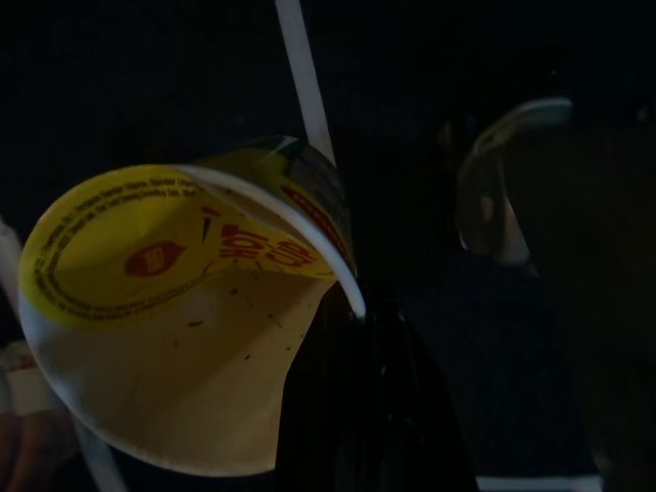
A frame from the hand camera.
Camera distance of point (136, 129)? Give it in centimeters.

63.8 centimeters

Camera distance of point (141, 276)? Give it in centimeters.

11.6 centimeters

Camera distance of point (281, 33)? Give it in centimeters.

56.2 centimeters

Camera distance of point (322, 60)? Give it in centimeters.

56.0 centimeters

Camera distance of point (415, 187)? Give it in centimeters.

57.6 centimeters

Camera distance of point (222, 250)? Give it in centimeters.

14.2 centimeters

